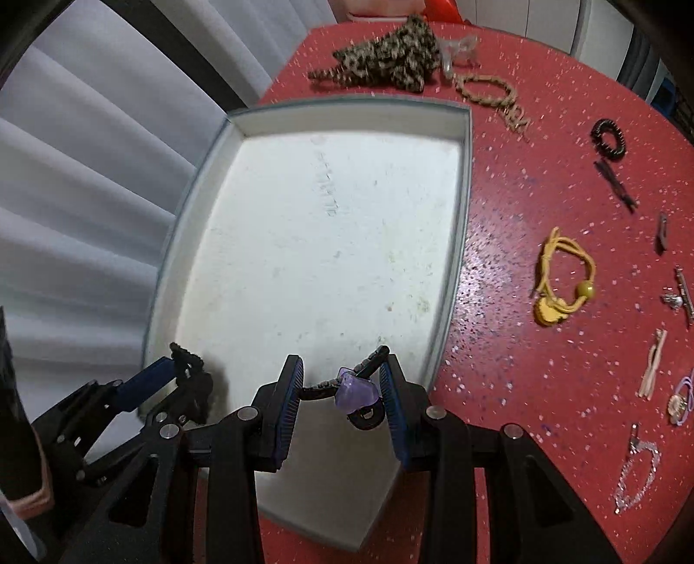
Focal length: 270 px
Is point (564, 244) out past 0.3 m from the camera? (Y/N)
N.
Which one is closer to the lens, point (237, 248) or point (310, 349), in this image? Reply in plain English.
Point (310, 349).
How far does point (413, 431) lie from the point of view of this shot, in m? Reply in plain English.
0.070 m from the camera.
